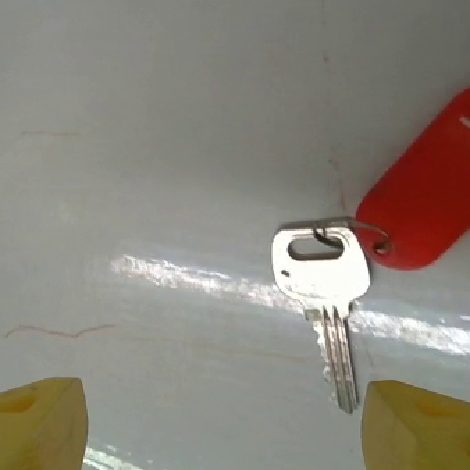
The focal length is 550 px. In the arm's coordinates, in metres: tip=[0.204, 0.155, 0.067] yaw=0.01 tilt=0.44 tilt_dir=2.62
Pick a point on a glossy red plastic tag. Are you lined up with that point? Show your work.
Glossy red plastic tag: pixel (456, 174)
Where the gripper would land: (301, 292)
Offset right in the picture ≈ 0.033 m
Offset up in the picture ≈ 0.035 m
Picture right, in the arm's axes = (cos(yaw), sin(yaw)) = (cos(0.01), sin(0.01)) = (1.000, 0.010)
Picture up, in the arm's axes = (-sin(yaw), cos(yaw)) = (-0.010, 1.000)
Move = offset right × picture right + offset up × picture up = 0.033 × (1.000, 0.010) + 0.035 × (-0.010, 1.000) = (0.033, 0.035) m
New position = tip + move = (0.204, 0.155) + (0.033, 0.035) = (0.237, 0.190) m
Distance to move = √(0.033² + 0.035²) = 0.048 m
Lined up (within 0.02 m)? 0.048 ≥ 0.02, so no
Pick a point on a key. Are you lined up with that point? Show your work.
Key: pixel (320, 280)
Where the gripper would land: (301, 292)
Offset right in the picture ≈ 0.005 m
Offset up in the picture ≈ 0.005 m
Picture right, in the arm's axes = (cos(yaw), sin(yaw)) = (cos(0.01), sin(0.01)) = (1.000, 0.010)
Picture up, in the arm's axes = (-sin(yaw), cos(yaw)) = (-0.010, 1.000)
Move = offset right × picture right + offset up × picture up = 0.005 × (1.000, 0.010) + 0.005 × (-0.010, 1.000) = (0.005, 0.005) m
New position = tip + move = (0.204, 0.155) + (0.005, 0.005) = (0.209, 0.160) m
Distance to move = √(0.005² + 0.005²) = 0.007 m
Lined up (within 0.02 m)? 0.007 < 0.02, so yes
